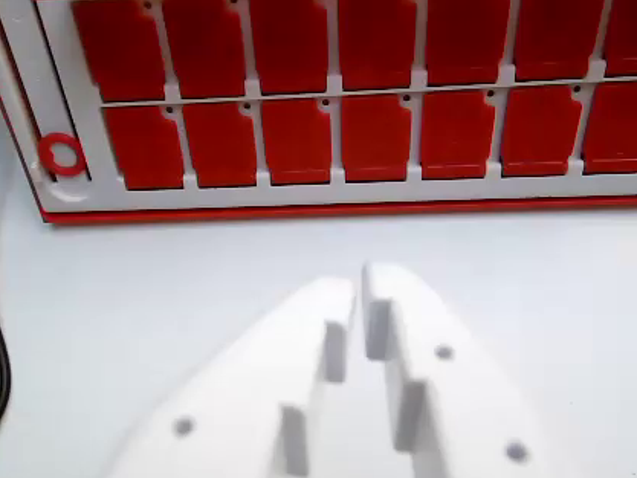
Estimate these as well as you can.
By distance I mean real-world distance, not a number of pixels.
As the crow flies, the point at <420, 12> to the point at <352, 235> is 9.5 centimeters.
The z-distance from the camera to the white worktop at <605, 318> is 21.8 centimeters.
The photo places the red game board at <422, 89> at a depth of 20.1 centimeters.
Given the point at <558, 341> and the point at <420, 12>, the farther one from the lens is the point at <558, 341>.
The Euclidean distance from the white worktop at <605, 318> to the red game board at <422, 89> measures 11.8 centimeters.
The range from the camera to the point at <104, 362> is 22.4 centimeters.
